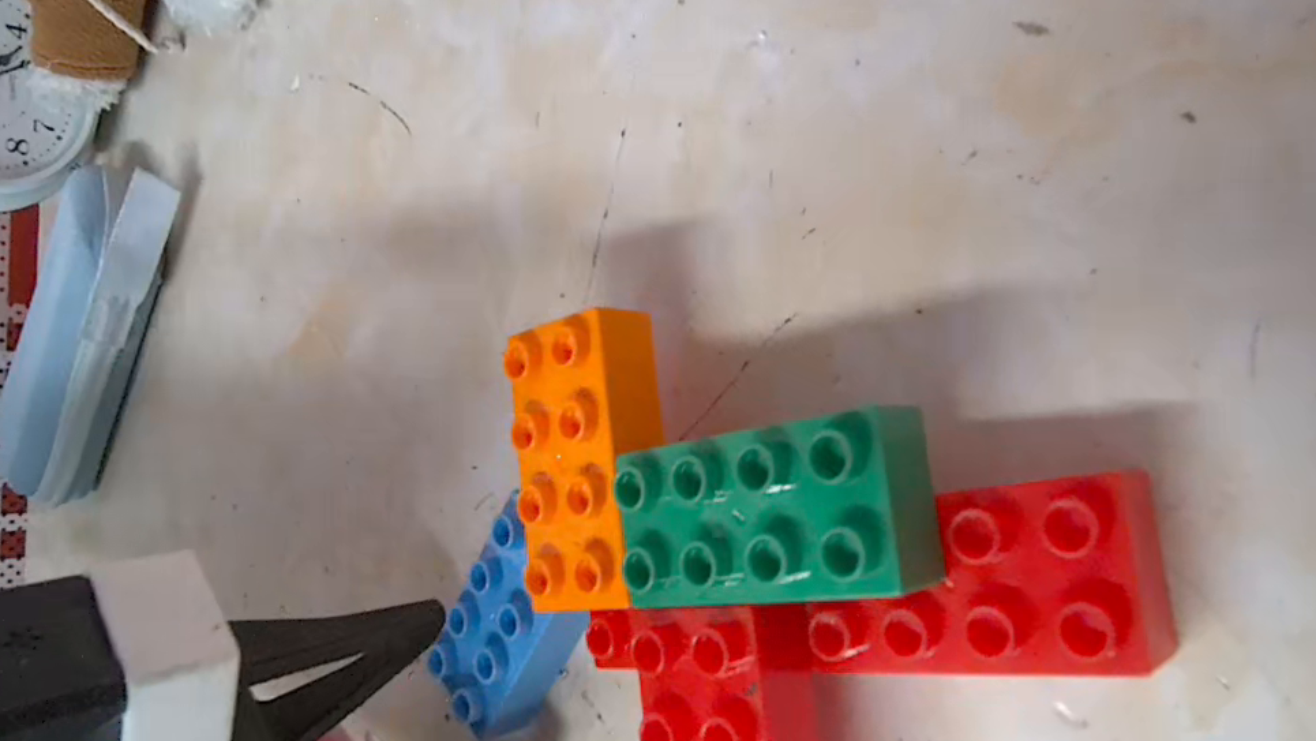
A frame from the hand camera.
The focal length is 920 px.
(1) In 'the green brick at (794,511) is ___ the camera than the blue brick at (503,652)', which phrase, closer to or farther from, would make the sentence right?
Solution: Closer to.
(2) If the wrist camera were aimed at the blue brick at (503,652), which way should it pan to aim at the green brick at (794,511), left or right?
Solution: Right.
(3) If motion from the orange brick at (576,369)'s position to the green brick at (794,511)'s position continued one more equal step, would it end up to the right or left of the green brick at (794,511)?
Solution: Right.
